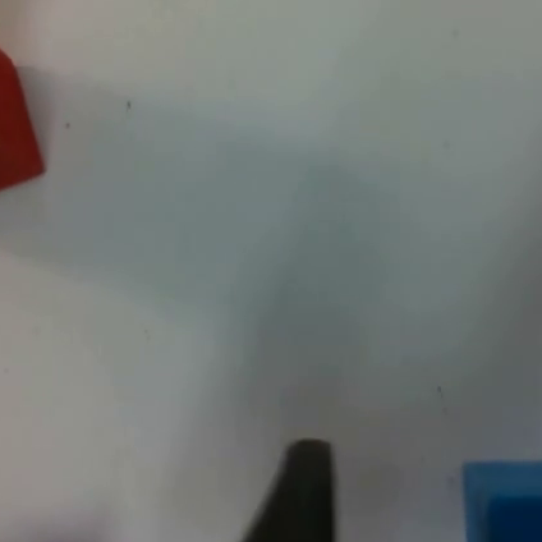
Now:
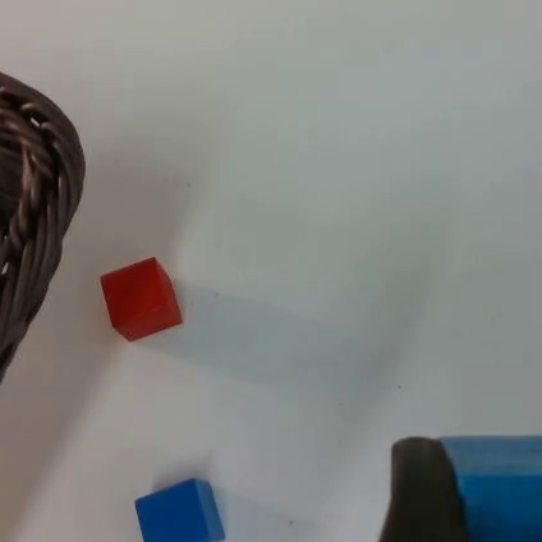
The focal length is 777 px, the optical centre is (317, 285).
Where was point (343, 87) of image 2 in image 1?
out of view
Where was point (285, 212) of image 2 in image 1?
out of view
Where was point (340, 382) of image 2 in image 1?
[433, 340]
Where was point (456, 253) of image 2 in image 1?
out of view
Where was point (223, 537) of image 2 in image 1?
out of view
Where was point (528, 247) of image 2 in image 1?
out of view
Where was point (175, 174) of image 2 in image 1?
out of view
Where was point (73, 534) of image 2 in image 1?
out of view
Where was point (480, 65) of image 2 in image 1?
out of view
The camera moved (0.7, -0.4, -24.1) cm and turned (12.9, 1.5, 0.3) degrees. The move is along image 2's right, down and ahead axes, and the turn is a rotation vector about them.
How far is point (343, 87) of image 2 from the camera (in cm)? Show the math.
Match in image 1: out of view, so can't triangulate
Depth ≈ 45.2 cm
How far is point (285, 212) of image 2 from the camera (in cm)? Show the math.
Match in image 1: out of view, so can't triangulate
Depth ≈ 42.5 cm
